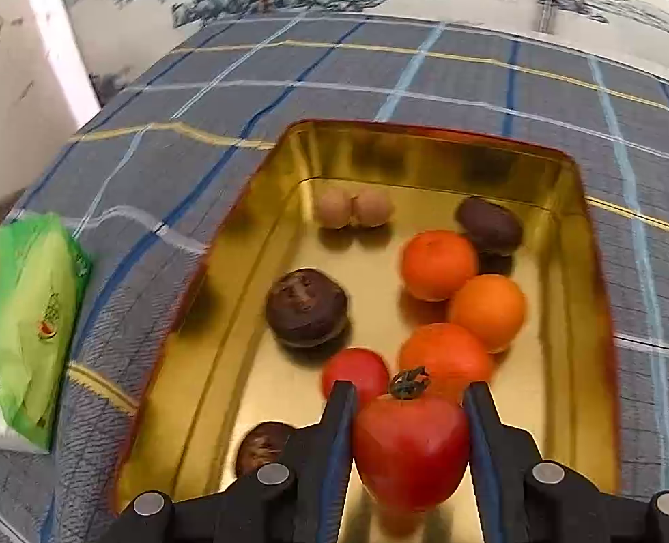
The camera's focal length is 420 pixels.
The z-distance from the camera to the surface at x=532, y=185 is 23.4 centimeters.
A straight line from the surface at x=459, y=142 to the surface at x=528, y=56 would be 30.0 centimeters long.
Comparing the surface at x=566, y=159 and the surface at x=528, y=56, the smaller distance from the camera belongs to the surface at x=566, y=159.
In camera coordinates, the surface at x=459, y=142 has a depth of 23.0 centimeters.
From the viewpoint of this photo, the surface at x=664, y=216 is 23.8 centimeters away.
